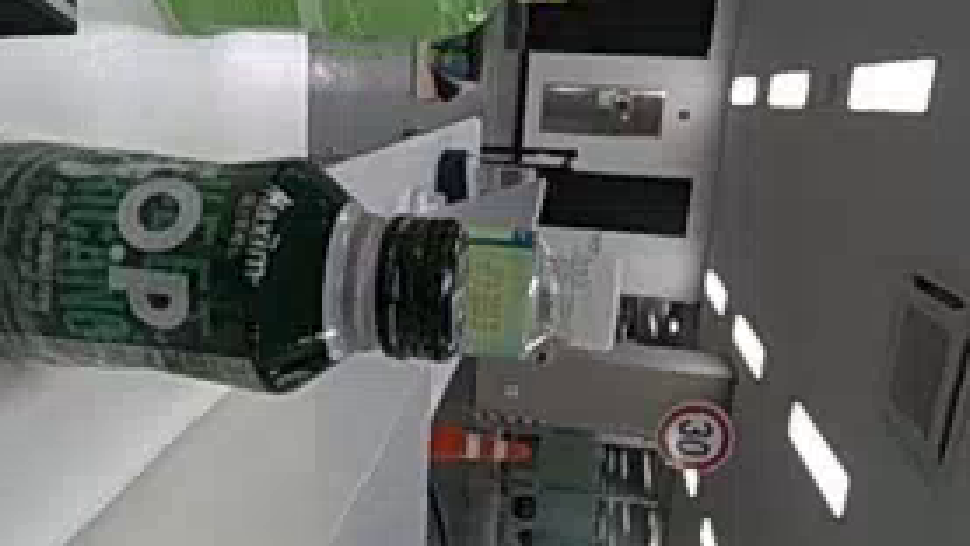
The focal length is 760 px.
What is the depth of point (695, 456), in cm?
472.2
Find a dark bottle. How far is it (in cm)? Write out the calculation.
Location: (215, 274)
Endpoints: (193, 375), (207, 165)
Size in the image = √((207 − 193)² + (375 − 165)²) = 210 px
Real size ≈ 5.2 cm
Distance from the camera = focal length × real size / size in the image = 760 × 5.2 / 210 = 18.8 cm
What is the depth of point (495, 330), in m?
0.30
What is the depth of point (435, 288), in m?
0.19
